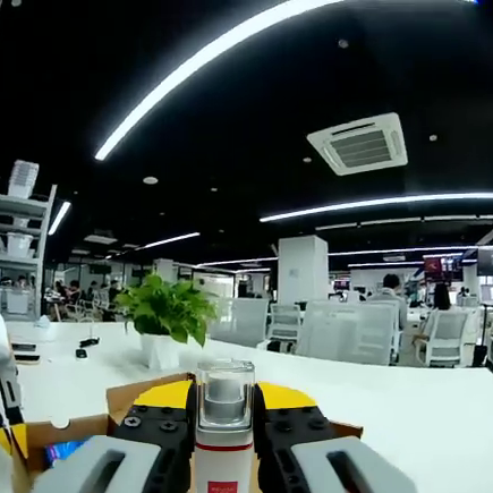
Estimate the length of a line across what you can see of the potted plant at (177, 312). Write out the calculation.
Actual span ≈ 25.9 cm
Edge pixels: (139, 333), (205, 298)
Apparent span = √((205 - 139)² + (333 - 298)²) = 75 px
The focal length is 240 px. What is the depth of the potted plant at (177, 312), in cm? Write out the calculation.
Distance = focal length × actual span / apparent span = 240 × 25.9 / 75 = 82.9 cm
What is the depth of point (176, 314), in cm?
77.8
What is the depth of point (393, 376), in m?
0.588
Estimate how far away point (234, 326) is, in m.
2.037
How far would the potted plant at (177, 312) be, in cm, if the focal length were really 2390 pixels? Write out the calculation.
Distance = focal length × actual span / apparent span = 2390 × 25.9 / 75 = 825.3 cm
